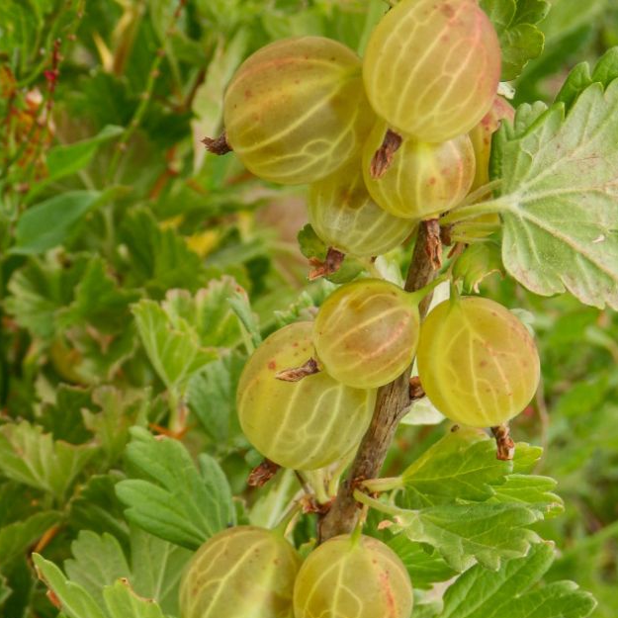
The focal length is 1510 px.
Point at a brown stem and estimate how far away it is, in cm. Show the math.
Position in the image: (381, 418)
Endpoints: (339, 534), (425, 225)
Apparent size = sqrt((425 - 339)^2 + (534 - 225)^2) = 321 px
Actual size: about 4.4 cm
Depth = focal length * actual size / apparent size = 1510 * 4.4 / 321 = 20.7 cm
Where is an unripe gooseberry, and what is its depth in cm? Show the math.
Position in the image: (298, 109)
Endpoints: (248, 168), (347, 47)
Apparent size = sqrt((347 - 248)^2 + (168 - 47)^2) = 156 px
Actual size: about 1.9 cm
Depth = focal length * actual size / apparent size = 1510 * 1.9 / 156 = 18.4 cm
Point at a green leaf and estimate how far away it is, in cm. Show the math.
Position in the image: (472, 500)
Endpoints: (369, 502), (561, 500)
Apparent size = sqrt((561 - 369)^2 + (502 - 500)^2) = 192 px
Actual size: about 2.6 cm
Depth = focal length * actual size / apparent size = 1510 * 2.6 / 192 = 20.4 cm
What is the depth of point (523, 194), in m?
0.188
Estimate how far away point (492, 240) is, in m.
0.194
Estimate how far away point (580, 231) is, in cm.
19.0
